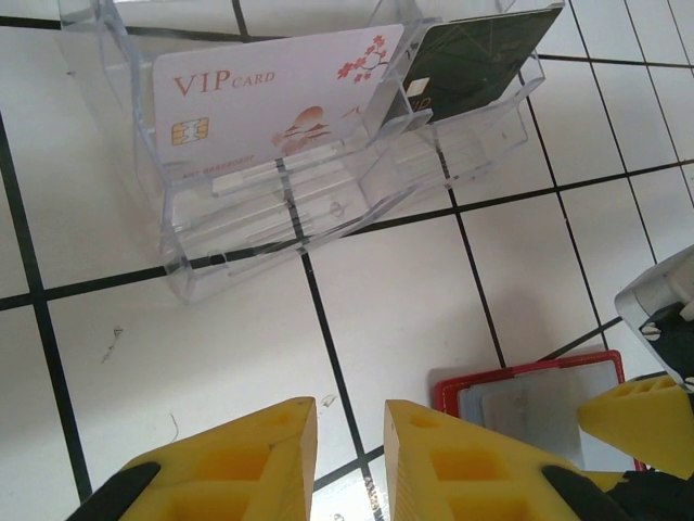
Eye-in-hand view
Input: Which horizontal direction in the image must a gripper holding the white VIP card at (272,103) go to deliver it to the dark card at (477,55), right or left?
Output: right
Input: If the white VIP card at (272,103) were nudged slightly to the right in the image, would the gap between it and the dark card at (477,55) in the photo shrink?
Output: yes
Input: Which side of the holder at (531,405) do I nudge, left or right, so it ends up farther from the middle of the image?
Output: left
